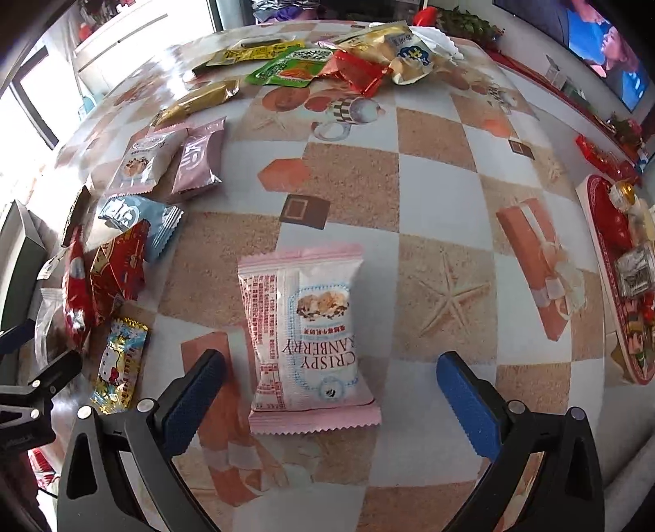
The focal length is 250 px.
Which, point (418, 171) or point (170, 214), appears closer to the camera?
point (170, 214)

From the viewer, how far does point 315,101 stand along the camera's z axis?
0.176 meters

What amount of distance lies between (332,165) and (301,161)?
0.021 m

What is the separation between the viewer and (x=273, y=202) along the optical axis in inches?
5.49

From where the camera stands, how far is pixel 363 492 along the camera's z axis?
8.9 cm

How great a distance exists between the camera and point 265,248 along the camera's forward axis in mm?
130

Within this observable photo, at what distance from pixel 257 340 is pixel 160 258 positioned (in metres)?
0.088

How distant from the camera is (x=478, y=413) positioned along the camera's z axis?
66mm

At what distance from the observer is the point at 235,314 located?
119 mm

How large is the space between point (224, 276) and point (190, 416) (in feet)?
0.244

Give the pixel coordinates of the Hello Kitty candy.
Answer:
[119,364]

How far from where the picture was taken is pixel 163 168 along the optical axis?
0.458 ft

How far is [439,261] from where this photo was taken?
128mm

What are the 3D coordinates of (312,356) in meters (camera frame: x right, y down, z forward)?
(-0.007, 0.030, 0.096)

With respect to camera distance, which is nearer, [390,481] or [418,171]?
[390,481]

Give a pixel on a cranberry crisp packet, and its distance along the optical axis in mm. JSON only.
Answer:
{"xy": [311, 348], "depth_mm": 97}

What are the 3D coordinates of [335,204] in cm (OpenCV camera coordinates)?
(0.3, -4.2, 13.8)

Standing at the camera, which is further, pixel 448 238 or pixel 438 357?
pixel 448 238
